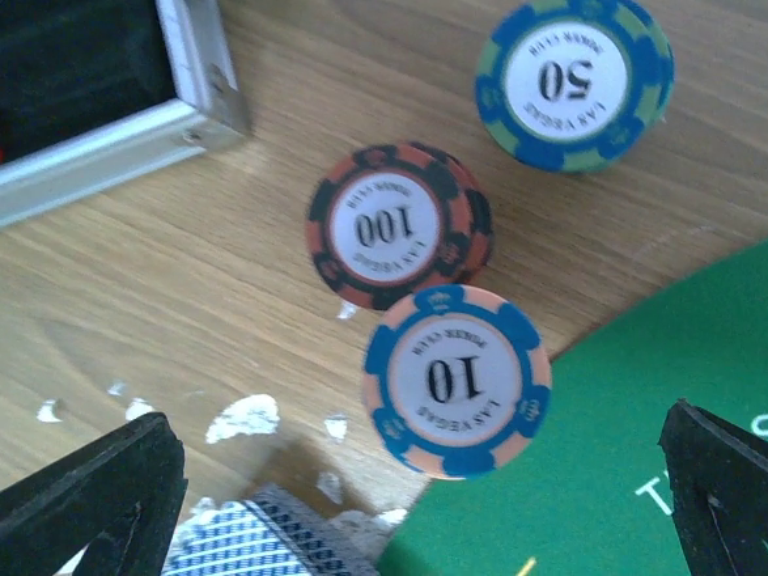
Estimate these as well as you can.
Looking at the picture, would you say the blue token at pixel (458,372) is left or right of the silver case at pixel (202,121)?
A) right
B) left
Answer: A) right
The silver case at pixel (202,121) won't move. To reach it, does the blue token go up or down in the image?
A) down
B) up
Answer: B) up
